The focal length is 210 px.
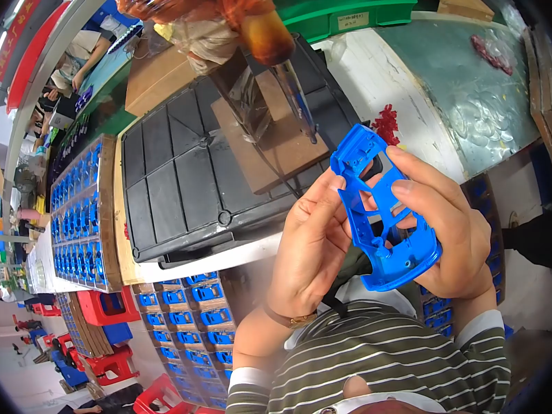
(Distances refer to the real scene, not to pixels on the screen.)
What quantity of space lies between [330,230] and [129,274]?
51.7 cm

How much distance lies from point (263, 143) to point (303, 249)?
0.137 m

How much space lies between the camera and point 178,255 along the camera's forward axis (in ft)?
1.049

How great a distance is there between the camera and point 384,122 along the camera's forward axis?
0.306m

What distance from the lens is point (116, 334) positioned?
1.242 metres

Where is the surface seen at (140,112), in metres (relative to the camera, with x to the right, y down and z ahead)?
(-0.339, -0.237, 0.414)

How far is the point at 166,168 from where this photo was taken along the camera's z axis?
0.995 ft

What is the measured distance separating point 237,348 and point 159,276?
0.245 m

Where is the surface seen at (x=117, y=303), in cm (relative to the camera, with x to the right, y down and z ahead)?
(-148.1, 92.6, 142.3)

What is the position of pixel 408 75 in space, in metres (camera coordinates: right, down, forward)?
(0.263, -0.254, 0.294)

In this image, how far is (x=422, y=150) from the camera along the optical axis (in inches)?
11.29

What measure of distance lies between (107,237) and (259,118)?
0.522 meters

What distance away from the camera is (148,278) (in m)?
0.417

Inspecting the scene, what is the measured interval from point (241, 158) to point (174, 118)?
0.171m

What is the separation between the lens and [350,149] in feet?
0.600

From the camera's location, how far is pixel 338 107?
0.244m

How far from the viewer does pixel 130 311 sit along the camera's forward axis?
1156 millimetres
